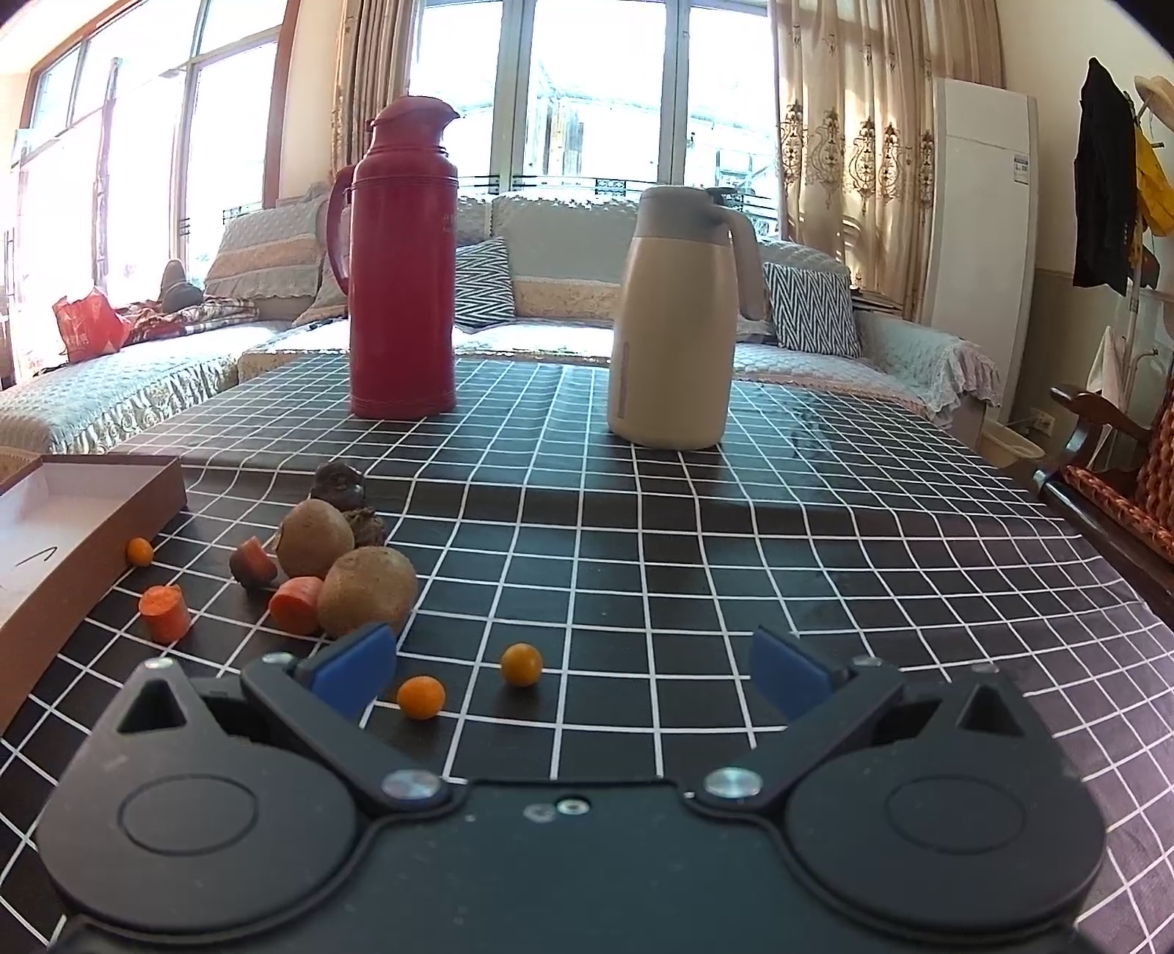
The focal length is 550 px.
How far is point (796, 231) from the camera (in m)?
2.136
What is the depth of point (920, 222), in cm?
189.4
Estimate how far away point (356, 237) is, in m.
0.539
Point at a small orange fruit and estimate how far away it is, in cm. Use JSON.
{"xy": [422, 697], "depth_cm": 23.7}
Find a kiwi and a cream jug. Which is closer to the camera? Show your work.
Kiwi: pixel (373, 584), depth ~ 27.5 cm
Cream jug: pixel (687, 279), depth ~ 48.2 cm
Comparison: 27.5 < 48.2
Answer: kiwi
